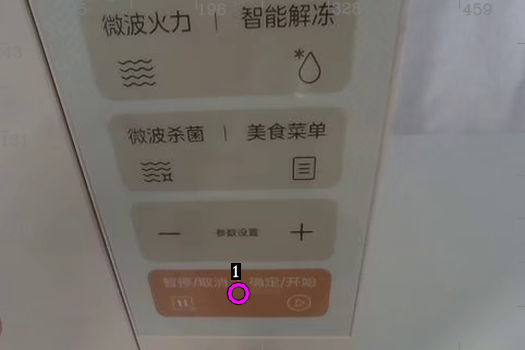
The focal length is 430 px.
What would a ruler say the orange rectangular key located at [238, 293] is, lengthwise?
Approximately 5.8 cm.

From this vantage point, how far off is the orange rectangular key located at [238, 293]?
Approximately 14.1 cm.

